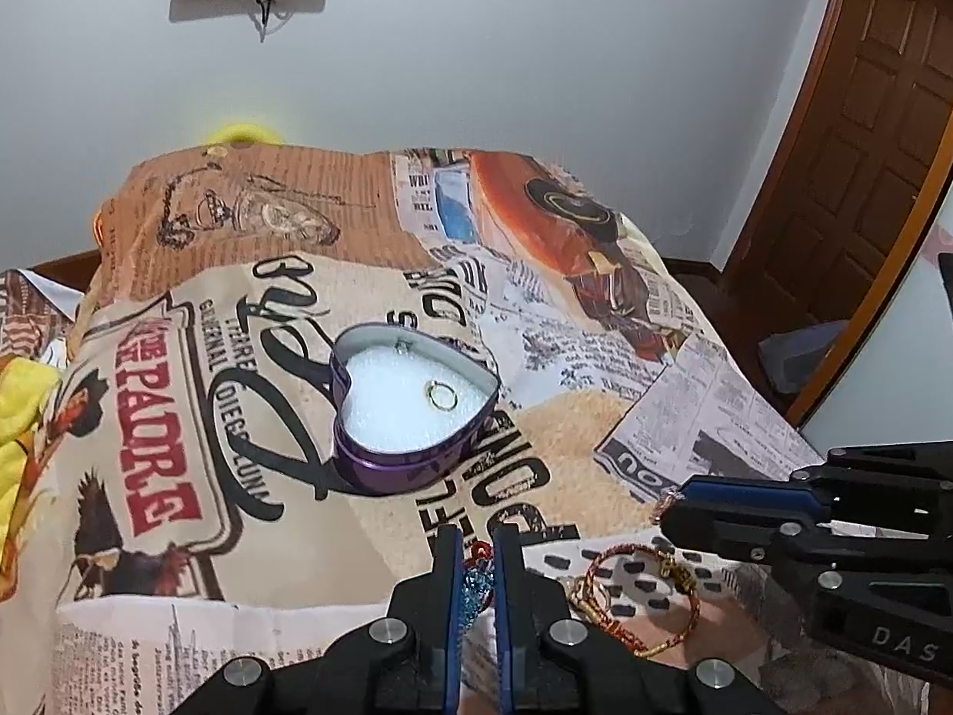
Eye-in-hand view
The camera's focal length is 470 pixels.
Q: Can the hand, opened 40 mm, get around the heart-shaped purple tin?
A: no
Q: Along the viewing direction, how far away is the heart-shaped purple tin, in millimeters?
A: 240 mm
